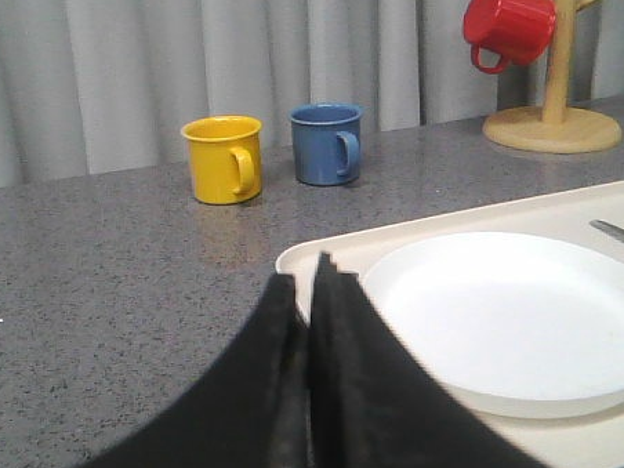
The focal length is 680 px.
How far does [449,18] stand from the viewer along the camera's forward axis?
81.4cm

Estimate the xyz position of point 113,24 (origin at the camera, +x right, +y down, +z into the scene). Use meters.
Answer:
(-0.206, -0.218, 0.690)

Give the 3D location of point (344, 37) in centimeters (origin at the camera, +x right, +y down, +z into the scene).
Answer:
(3.8, -23.0, 77.8)

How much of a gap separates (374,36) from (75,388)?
0.56 metres

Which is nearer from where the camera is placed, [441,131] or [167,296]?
[167,296]

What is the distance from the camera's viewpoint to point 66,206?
66.6cm

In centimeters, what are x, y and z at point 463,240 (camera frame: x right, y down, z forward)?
(11.3, 0.5, 50.9)

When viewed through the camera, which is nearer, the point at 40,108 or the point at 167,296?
the point at 167,296

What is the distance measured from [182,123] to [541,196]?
0.41 metres

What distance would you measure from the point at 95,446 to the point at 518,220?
378 mm

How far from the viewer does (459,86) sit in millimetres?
860

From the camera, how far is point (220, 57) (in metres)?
0.74

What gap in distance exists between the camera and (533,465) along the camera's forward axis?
66mm

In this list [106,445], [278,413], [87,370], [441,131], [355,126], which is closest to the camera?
[278,413]

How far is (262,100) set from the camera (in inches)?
30.97

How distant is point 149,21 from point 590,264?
505 millimetres

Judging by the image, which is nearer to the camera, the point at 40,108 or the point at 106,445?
the point at 106,445

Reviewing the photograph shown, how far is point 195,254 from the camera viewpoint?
554 millimetres

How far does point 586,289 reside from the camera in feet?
1.52

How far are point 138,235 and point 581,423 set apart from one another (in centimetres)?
38.7

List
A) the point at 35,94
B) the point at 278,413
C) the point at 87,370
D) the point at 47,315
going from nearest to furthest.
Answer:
the point at 278,413
the point at 87,370
the point at 47,315
the point at 35,94

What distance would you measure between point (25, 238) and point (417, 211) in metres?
0.35

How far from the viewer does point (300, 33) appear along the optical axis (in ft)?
2.55
